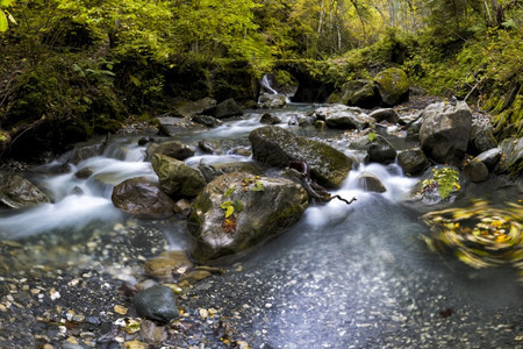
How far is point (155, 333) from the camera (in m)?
3.729
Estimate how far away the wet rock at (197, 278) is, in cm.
482.4
